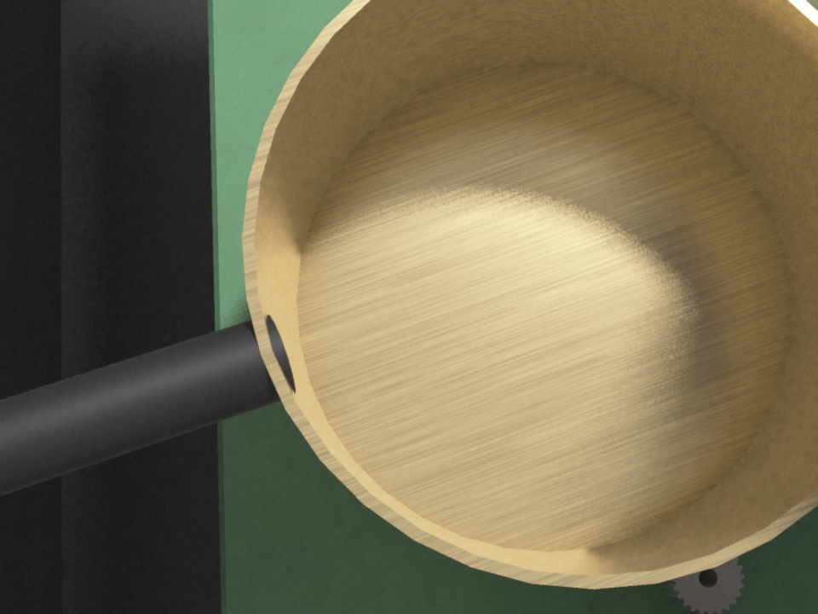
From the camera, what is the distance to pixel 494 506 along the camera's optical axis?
15.16 inches

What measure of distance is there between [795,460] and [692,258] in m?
0.087

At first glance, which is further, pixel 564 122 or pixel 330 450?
pixel 564 122

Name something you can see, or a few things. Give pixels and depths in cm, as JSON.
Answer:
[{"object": "pot", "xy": [519, 286], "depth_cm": 39.6}]

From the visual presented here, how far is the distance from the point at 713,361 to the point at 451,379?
0.274 ft

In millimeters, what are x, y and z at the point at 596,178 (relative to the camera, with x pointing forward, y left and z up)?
(402, -61, 42)

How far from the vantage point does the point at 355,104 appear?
372 mm

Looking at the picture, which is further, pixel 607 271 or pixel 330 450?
pixel 607 271

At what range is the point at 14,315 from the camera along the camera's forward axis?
0.922 metres

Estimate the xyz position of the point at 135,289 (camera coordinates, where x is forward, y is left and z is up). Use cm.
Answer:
(105.6, 23.4, 1.5)

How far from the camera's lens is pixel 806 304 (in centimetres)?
38.2

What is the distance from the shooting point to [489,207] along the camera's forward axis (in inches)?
15.77

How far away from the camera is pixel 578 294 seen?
39.6 centimetres

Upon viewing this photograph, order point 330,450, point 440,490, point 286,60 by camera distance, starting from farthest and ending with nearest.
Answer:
point 286,60 > point 440,490 > point 330,450

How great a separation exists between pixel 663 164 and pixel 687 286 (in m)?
0.041

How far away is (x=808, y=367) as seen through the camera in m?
0.370

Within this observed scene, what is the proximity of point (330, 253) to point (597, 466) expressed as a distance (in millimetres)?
108

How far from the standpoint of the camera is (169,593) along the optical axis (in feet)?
3.331
